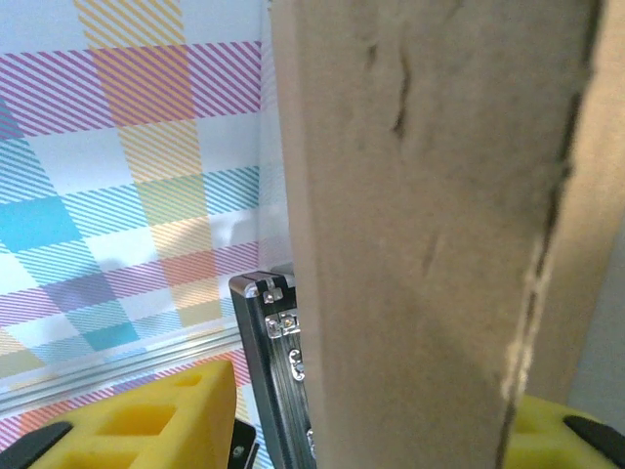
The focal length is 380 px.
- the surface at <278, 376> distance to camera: 0.44 m
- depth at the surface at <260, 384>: 0.47 m
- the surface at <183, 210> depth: 0.56 m
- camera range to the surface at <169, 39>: 0.37 m
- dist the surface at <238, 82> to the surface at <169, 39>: 0.08 m
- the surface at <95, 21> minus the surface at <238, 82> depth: -0.09 m
